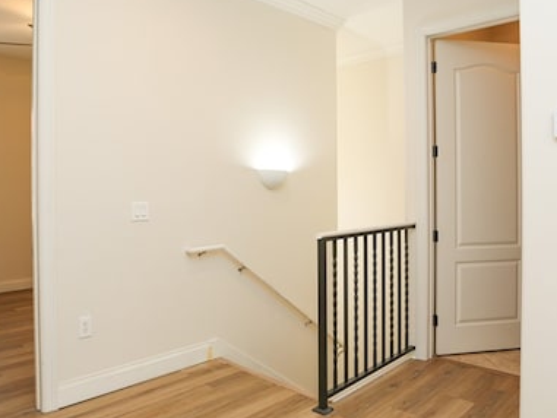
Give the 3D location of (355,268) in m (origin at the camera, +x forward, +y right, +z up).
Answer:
(2.98, 0.49, -0.37)

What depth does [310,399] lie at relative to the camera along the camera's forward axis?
278cm

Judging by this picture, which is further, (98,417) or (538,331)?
(98,417)

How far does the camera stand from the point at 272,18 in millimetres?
3905

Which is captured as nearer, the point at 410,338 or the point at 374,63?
the point at 410,338

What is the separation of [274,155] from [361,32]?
6.65 ft

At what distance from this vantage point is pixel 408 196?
3560 mm

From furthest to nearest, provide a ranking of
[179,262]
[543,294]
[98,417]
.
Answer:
[179,262], [98,417], [543,294]

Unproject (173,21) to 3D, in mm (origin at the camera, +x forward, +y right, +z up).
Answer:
(3210, -709, 1272)

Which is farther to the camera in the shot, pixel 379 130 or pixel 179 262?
pixel 379 130

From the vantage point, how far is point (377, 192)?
568 cm

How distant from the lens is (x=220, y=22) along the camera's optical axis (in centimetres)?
350

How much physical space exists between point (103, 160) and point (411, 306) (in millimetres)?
2359

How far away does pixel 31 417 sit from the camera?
2611mm

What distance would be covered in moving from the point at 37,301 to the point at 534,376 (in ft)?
8.19

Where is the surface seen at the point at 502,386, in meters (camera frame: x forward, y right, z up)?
(2.91, 1.37, -1.08)

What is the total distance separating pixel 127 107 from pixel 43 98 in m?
0.50

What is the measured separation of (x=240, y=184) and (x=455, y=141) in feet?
5.35

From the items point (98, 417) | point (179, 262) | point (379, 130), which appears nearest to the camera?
point (98, 417)

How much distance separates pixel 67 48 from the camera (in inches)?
106

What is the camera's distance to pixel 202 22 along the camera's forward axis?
3.39 m

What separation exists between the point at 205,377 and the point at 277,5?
292 cm

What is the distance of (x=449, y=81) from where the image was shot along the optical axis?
3424 millimetres
